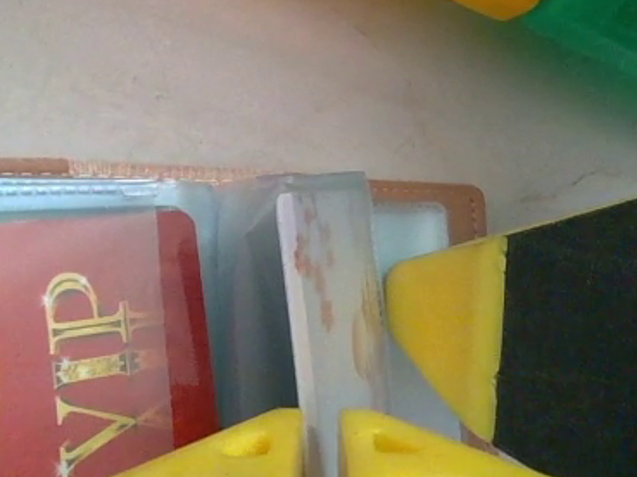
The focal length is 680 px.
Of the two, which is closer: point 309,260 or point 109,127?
point 309,260

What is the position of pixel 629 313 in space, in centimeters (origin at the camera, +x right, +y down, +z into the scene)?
(4.8, 1.1, 10.5)

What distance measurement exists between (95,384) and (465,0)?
0.334 feet

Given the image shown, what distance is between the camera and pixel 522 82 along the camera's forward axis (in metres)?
0.182

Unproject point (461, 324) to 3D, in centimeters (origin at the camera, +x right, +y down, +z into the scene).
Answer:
(2.6, 1.5, 12.3)

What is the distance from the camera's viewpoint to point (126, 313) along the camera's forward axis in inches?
4.40

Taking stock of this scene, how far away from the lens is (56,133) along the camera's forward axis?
0.121 meters

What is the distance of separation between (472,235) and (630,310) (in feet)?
0.219

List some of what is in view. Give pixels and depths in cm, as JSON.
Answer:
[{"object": "blossom card", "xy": [323, 279], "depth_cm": 10.9}]

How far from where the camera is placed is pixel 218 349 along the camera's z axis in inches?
4.87

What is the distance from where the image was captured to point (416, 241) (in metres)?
0.160

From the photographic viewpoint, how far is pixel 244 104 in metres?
0.141

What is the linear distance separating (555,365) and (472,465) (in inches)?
1.69

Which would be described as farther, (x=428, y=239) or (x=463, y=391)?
(x=428, y=239)

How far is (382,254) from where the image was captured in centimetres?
15.5

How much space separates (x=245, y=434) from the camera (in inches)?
3.31

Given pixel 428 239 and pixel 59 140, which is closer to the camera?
pixel 59 140

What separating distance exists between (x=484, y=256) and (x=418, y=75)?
0.209 ft
